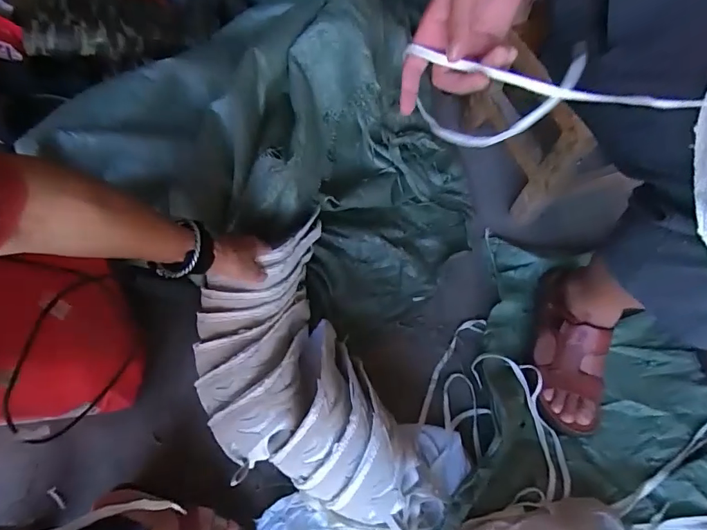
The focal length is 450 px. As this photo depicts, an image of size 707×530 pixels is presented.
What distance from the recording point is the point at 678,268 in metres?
0.420

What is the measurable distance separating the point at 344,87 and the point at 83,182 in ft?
2.028

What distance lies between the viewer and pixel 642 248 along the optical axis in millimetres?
456

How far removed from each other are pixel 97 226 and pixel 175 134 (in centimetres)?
46.5

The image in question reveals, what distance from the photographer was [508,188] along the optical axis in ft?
3.112

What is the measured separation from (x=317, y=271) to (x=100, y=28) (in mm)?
818

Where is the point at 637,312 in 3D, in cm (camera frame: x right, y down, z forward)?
(51.1, 8.5, 83.6)

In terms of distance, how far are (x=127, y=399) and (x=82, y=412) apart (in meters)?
0.063

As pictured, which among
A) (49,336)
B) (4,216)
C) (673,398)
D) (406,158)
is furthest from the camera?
(406,158)

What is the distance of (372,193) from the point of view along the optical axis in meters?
0.879

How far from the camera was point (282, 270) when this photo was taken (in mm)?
657

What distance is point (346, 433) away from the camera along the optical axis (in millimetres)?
561

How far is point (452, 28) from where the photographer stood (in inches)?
16.80

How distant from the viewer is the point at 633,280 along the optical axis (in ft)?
1.545

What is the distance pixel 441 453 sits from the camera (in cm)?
67.8

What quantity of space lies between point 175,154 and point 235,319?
325 millimetres

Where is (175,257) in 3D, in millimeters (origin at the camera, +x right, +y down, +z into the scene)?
(-192, -8, 472)

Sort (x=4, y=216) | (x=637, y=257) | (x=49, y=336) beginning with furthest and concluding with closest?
1. (x=49, y=336)
2. (x=637, y=257)
3. (x=4, y=216)

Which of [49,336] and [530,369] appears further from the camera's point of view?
[530,369]

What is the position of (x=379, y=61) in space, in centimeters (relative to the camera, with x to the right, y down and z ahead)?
(5.1, -40.7, 88.5)

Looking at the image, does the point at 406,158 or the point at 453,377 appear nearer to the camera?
the point at 453,377

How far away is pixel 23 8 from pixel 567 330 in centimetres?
134.2
